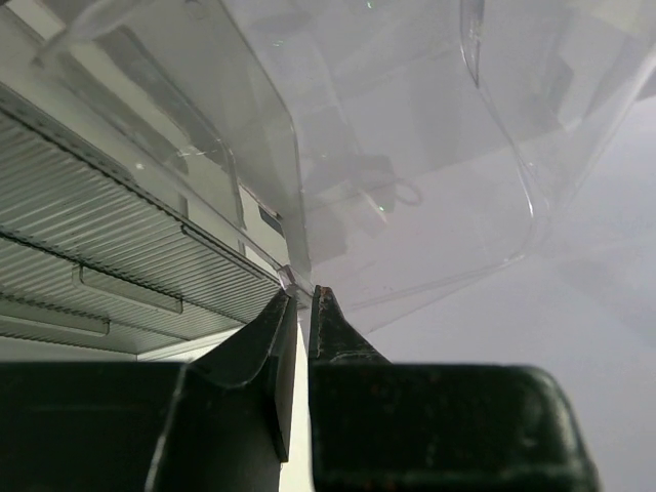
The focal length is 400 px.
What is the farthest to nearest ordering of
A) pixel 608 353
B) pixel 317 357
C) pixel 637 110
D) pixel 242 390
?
pixel 637 110 > pixel 608 353 > pixel 317 357 > pixel 242 390

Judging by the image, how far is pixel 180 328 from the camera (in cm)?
28.0

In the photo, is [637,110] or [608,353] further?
[637,110]

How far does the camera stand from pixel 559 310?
0.668 m

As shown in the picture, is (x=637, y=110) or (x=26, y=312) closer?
(x=26, y=312)

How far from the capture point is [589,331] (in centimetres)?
64.5

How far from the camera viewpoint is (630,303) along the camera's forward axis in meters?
0.639

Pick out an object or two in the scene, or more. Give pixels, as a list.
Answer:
- top box (410, 154)

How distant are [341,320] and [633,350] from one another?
720 millimetres

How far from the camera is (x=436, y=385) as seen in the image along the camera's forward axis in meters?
0.033

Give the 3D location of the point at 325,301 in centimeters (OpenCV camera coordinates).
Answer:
(0.2, 1.6, 12.3)

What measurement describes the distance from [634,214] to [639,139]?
0.142m

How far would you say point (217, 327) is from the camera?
29.3 centimetres

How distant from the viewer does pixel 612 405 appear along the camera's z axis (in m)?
0.609

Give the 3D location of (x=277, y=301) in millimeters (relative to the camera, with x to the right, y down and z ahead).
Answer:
(-13, 16, 122)

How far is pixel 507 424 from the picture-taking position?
3.1 centimetres

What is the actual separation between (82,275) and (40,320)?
0.197 ft

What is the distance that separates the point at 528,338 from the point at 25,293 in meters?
0.699
